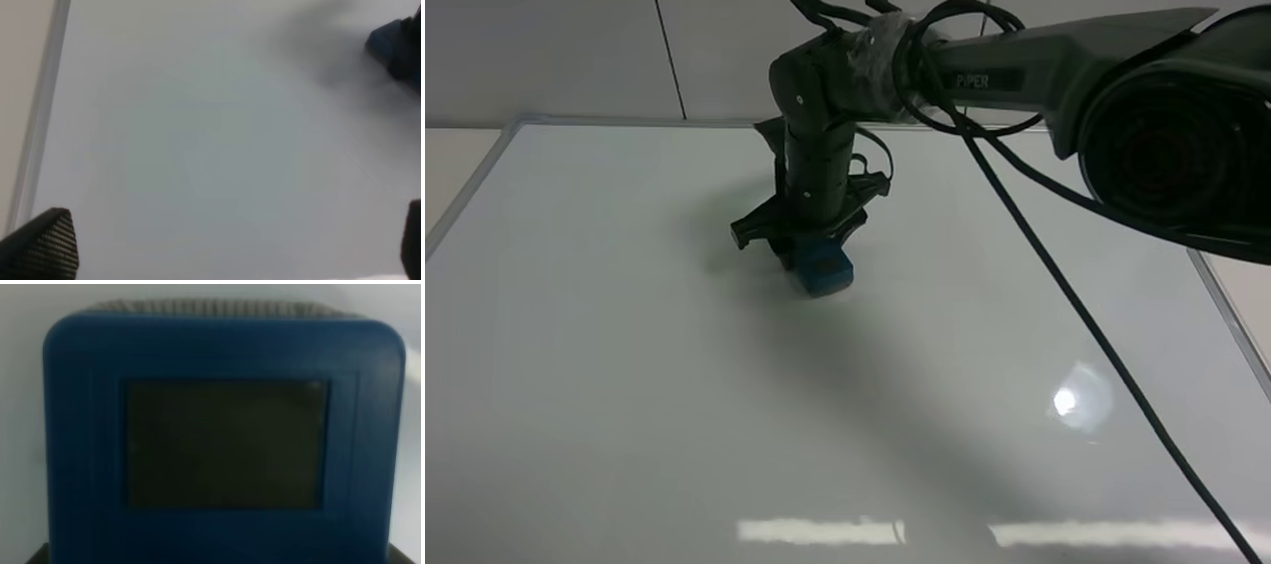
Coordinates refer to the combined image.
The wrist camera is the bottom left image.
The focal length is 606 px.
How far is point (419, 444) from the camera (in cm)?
14.9
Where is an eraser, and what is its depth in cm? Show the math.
Pixel: (220, 487)
Edges: (49, 498), (391, 498)
Size in the image = 391 − 49 = 342 px
Physical size ≈ 5.8 cm
Depth = focal length × physical size / size in the image = 606 × 5.8 / 342 = 10.3 cm
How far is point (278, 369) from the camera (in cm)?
10.0
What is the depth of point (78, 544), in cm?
10.2
